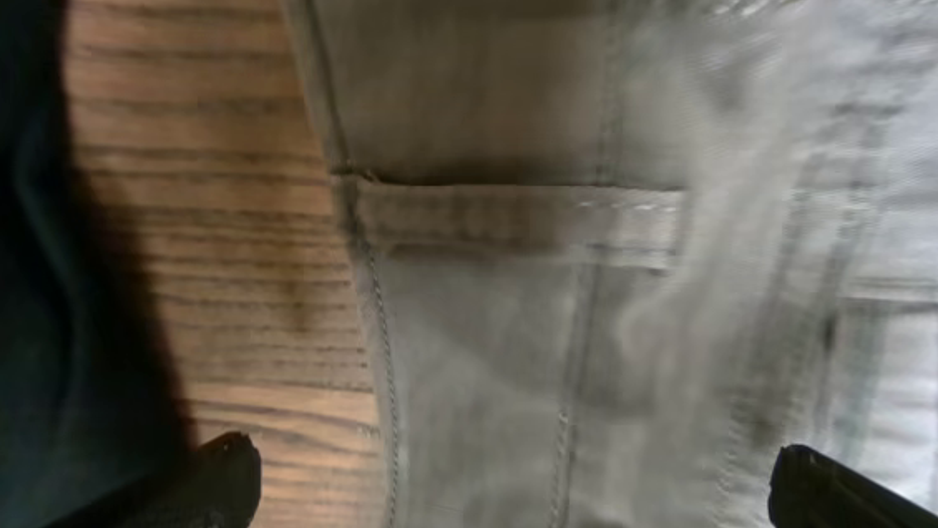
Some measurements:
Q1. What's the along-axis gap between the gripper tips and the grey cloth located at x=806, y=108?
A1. 2.7 cm.

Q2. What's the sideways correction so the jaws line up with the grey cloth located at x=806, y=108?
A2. 5.1 cm right.

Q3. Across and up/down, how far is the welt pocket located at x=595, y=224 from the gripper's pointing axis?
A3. 1.5 cm right, 3.6 cm up.

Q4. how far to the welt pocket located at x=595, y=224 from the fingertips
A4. 4.6 cm.

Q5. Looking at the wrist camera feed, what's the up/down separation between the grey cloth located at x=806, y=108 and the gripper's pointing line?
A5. 5.7 cm up.

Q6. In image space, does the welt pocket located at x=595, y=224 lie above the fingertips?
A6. Yes.

